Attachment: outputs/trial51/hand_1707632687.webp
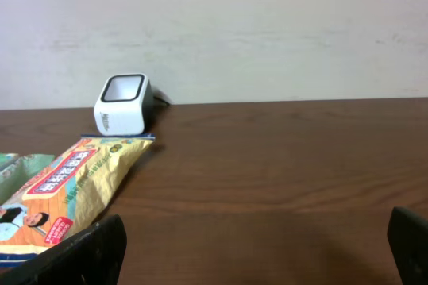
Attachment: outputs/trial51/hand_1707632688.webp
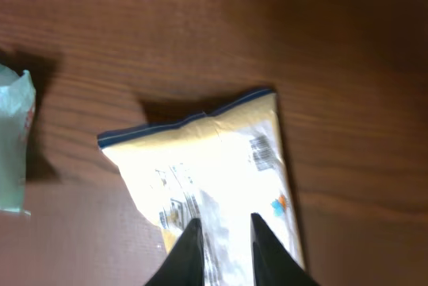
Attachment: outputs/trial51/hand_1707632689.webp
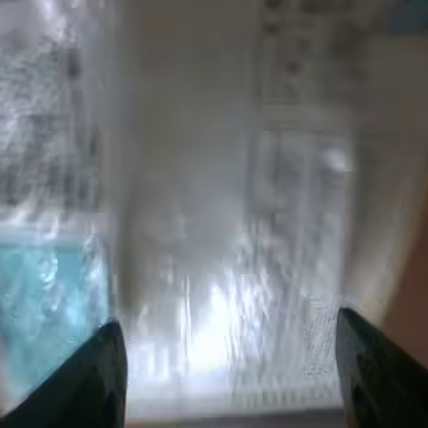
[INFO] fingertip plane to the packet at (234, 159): 4.5 cm.
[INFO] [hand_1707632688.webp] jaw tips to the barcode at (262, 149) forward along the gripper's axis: 12.3 cm.
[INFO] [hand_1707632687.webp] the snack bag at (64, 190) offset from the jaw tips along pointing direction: 17.1 cm.
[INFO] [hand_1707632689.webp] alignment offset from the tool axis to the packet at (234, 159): 0.5 cm to the right and 2.9 cm up.
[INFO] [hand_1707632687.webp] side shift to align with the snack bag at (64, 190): 21.7 cm to the left.
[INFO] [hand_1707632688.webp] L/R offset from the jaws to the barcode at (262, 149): 3.6 cm to the right.
